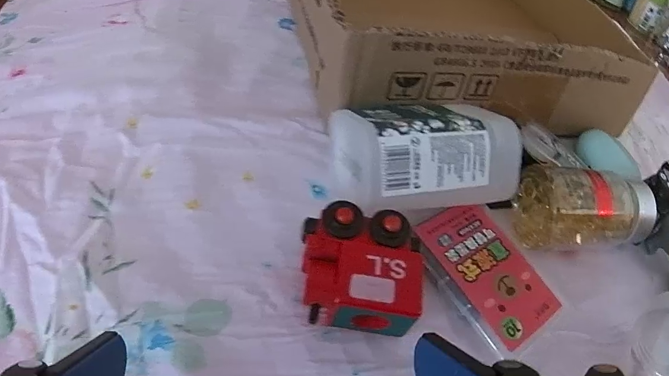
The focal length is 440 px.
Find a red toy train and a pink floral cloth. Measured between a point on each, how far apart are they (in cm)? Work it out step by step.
Red toy train: pixel (362, 279), depth ≈ 17.1 cm
Pink floral cloth: pixel (98, 189), depth ≈ 22.2 cm
Difference across the image ≈ 13.4 cm
Depth difference = 22.2 - 17.1 = 5.1 cm
Total distance = sqrt(difference across the image^2 + depth difference^2) = sqrt(13.4^2 + 5.1^2) = 14.3 cm
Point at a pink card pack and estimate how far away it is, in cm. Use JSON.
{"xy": [487, 269], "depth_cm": 19.4}
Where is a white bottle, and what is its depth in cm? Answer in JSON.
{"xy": [425, 157], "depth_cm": 17.8}
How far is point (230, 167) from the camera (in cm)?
23.4
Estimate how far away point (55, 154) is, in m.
0.237
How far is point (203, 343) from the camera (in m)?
0.179
